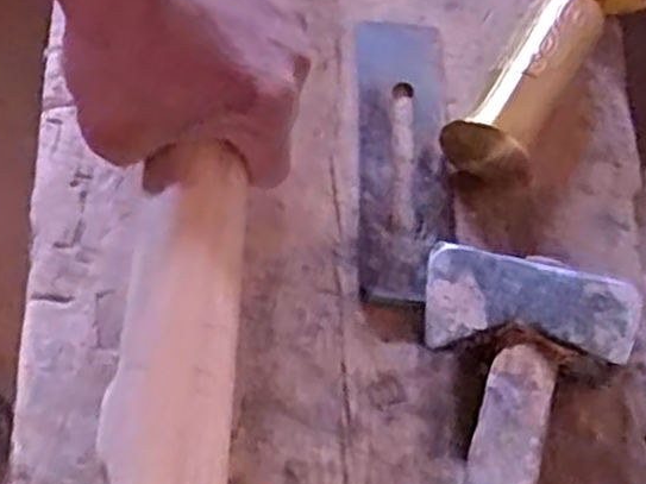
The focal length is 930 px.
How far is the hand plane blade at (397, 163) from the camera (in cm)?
46.9
